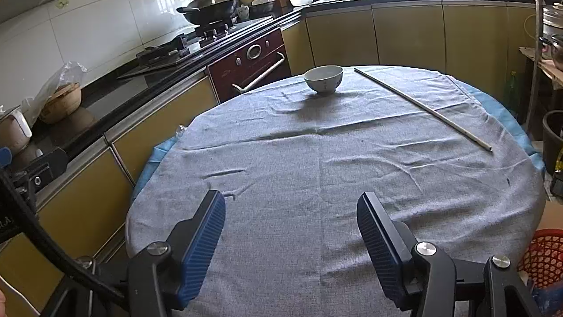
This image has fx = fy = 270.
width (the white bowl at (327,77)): 3.9 inches
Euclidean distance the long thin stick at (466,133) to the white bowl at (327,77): 15.2 inches
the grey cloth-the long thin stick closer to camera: the grey cloth
